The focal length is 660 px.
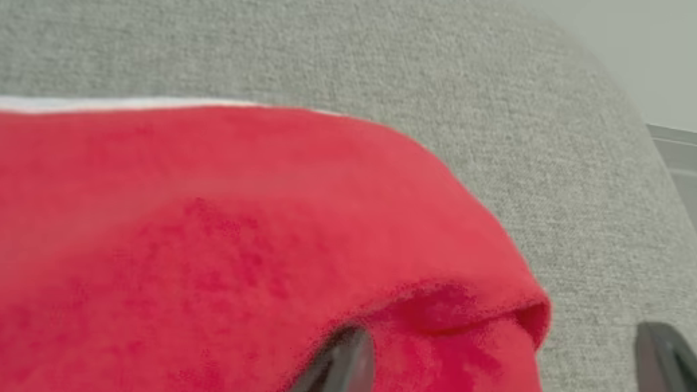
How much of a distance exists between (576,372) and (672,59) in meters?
0.585

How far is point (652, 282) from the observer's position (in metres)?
0.197

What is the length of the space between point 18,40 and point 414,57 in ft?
0.378

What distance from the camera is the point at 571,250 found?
0.645ft

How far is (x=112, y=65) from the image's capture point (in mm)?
191

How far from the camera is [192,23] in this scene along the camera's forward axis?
212 mm

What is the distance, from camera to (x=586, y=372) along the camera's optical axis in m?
0.168

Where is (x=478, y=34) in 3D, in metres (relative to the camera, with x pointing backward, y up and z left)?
(-0.261, 0.062, -0.051)

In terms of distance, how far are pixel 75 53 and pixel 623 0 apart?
1.759ft

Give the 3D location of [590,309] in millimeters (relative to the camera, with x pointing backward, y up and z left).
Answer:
(-183, -33, -70)

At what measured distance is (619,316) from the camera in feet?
0.606

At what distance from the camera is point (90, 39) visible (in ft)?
0.642

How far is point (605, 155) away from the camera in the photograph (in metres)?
0.235

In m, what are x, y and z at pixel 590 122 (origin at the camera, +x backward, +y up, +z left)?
(-0.243, 0.028, -0.090)

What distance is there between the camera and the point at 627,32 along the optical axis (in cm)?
62.3
